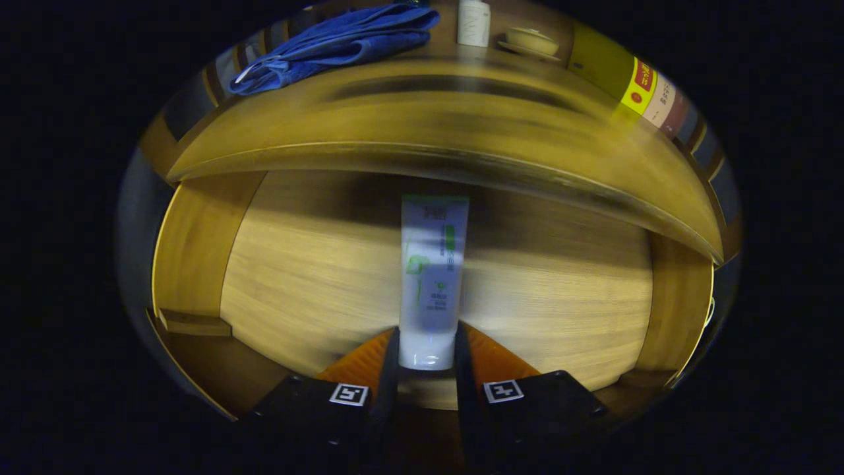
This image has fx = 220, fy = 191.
Where in 3D space is the tube, relative to the camera? Use the camera axes x right, y down, z forward and give the answer in millimeters.
Answer:
2, 21, 129
